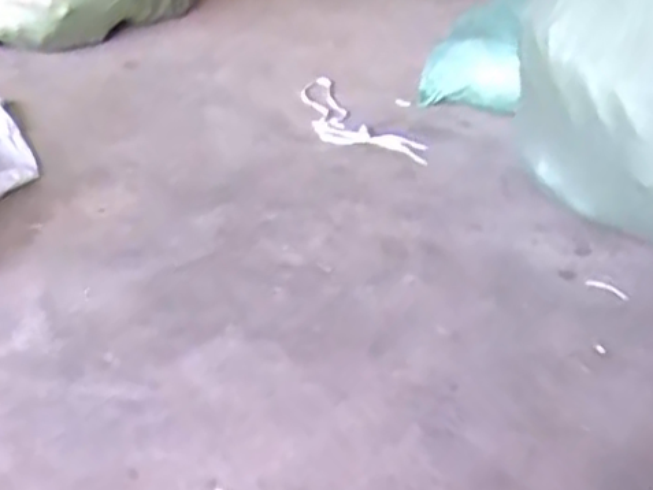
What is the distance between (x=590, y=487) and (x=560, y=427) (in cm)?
8.6

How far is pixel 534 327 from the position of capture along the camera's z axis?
122.8cm

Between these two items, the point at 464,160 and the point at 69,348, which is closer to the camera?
the point at 69,348

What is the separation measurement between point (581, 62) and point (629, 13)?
0.098 m

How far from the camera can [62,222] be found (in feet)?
4.580

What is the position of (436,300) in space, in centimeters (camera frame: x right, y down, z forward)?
(16.0, 8.1, 125.4)

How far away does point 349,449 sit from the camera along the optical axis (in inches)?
40.17

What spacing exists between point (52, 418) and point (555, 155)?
0.871m

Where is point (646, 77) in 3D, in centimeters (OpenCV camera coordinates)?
(43.6, -22.8, 116.5)

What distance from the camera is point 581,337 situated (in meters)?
1.223

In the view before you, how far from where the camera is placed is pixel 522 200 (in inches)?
58.73

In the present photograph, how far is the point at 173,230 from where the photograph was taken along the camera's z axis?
139.6 cm

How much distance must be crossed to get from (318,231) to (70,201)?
1.402 feet

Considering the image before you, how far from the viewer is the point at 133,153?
63.69 inches

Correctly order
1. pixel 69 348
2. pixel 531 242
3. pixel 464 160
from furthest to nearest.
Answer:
pixel 464 160, pixel 531 242, pixel 69 348

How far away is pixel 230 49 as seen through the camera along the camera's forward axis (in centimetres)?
209.9

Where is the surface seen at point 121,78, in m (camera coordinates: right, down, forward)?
(-0.469, -0.380, 1.964)

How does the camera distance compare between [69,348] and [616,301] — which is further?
[616,301]

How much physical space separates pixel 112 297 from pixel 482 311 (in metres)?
0.535

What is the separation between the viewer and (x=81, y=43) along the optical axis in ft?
6.699

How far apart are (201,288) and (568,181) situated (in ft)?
2.039

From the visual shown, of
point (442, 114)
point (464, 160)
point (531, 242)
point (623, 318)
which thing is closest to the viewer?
point (623, 318)

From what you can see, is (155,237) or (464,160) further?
(464,160)
